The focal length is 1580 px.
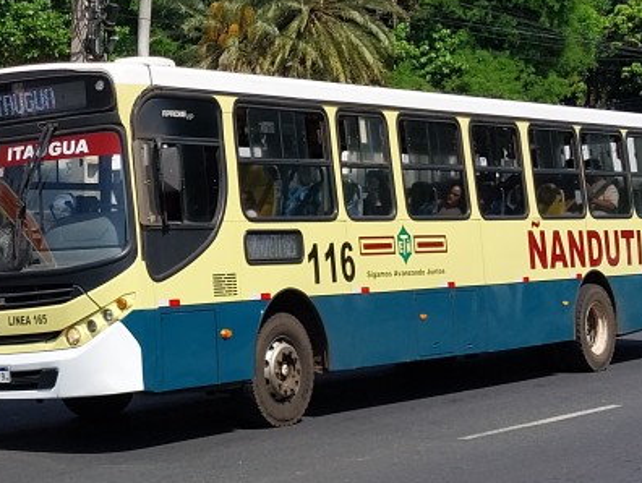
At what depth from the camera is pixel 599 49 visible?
7969 centimetres

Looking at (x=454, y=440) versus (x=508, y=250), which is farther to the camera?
(x=508, y=250)

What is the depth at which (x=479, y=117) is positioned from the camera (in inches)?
652

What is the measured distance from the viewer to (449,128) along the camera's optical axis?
16126mm

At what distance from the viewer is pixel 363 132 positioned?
14.9m

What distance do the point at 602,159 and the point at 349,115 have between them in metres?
4.98

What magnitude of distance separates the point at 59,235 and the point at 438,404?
481cm

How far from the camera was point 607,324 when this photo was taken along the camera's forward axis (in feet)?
60.5

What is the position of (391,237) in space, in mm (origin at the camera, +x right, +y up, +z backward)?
(670, 38, -15074)

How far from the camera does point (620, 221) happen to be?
61.8 ft

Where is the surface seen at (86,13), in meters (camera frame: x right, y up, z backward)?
(-3.24, 3.15, -21.89)

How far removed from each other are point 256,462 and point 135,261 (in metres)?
1.82

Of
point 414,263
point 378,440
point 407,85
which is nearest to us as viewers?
point 378,440

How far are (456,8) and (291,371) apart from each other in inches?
2290

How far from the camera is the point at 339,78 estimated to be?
5420cm

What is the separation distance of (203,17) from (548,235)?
44.7 meters

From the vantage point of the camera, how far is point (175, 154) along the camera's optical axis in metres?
12.6

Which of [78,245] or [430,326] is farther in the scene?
[430,326]

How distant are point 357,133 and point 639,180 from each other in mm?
5761

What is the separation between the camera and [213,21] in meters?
54.4

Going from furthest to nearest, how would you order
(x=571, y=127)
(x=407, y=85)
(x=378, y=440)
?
1. (x=407, y=85)
2. (x=571, y=127)
3. (x=378, y=440)

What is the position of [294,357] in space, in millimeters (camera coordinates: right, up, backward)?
(-234, -1012, -13798)

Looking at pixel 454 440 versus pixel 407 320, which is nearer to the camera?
pixel 454 440
